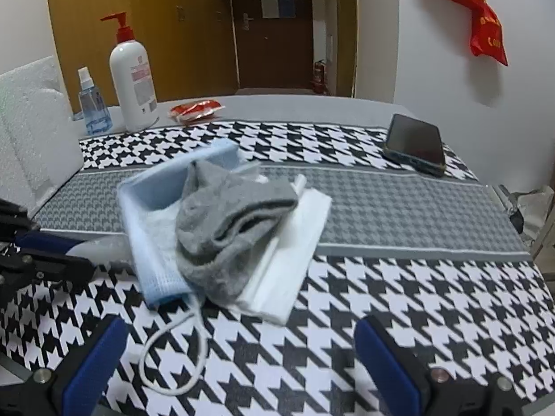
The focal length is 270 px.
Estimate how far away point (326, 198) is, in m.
0.208
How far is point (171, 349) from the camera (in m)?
0.133
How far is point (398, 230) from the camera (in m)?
0.181
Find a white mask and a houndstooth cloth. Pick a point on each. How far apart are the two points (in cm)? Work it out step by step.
White mask: at (293, 255), depth ≈ 16.7 cm
Houndstooth cloth: at (345, 298), depth ≈ 14.6 cm
Difference in the image plane ≈ 3.6 cm
Depth difference = 16.7 - 14.6 = 2.1 cm
Straight-line distance = √(difference in the image plane² + depth difference²) = √(3.6² + 2.1²) = 4.2 cm
